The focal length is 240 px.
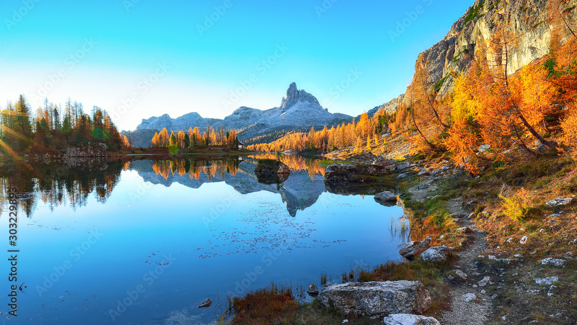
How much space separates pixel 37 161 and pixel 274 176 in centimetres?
7917

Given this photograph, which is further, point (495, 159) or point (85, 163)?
point (85, 163)

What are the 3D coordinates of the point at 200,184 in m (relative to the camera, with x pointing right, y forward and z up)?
(-15.19, 41.75, -3.78)

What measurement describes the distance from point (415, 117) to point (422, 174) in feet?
31.4

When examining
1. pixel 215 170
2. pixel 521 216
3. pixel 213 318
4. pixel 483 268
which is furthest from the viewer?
pixel 215 170

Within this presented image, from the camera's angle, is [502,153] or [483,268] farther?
[502,153]

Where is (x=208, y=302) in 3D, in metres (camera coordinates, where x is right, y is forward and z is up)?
(-3.24, 9.82, -5.69)

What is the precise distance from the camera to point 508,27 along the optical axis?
20109mm

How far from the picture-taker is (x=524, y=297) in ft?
26.4

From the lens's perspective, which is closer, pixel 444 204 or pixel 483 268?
pixel 483 268

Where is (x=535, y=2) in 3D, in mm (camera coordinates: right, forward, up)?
(76939, 75438, 49853)

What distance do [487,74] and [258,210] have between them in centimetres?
2304

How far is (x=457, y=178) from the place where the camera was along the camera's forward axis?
29.3m

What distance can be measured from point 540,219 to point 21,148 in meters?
121

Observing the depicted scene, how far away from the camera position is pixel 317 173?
59938 millimetres

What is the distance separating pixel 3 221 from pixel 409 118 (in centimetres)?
7993

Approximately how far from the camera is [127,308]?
9562mm

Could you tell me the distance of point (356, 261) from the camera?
14.0 m

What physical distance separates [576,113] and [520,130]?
10.3m

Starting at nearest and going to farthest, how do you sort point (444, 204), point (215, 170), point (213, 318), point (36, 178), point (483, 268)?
1. point (213, 318)
2. point (483, 268)
3. point (444, 204)
4. point (36, 178)
5. point (215, 170)

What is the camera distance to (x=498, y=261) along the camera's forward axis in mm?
10703

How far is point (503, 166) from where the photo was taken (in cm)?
2219

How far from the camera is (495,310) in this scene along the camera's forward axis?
25.9 ft
